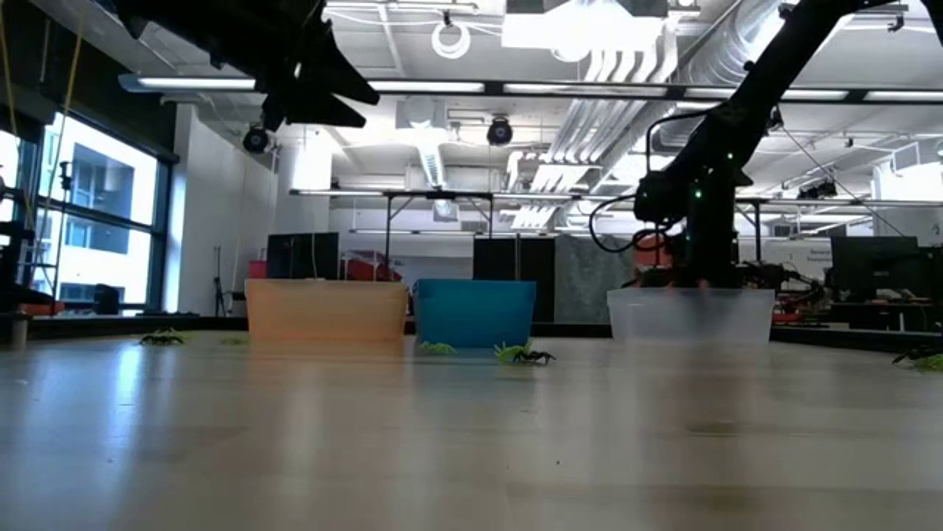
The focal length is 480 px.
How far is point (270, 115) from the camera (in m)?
0.49
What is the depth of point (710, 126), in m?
0.60
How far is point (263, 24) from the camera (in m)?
0.42
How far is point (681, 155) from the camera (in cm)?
62.6
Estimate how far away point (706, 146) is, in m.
0.60
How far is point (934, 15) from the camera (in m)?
0.44
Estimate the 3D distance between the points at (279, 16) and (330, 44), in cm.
7.0
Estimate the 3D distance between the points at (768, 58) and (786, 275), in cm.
26.6
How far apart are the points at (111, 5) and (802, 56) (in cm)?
70.8
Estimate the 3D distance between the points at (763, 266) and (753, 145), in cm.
15.5
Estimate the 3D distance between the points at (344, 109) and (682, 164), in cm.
42.8
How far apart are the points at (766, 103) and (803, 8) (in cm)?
10.2
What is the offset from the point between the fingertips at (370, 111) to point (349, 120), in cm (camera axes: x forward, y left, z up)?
1.1, 2.4, -0.6
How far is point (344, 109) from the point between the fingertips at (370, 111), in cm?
3.3
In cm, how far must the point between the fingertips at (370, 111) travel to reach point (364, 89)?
3.3
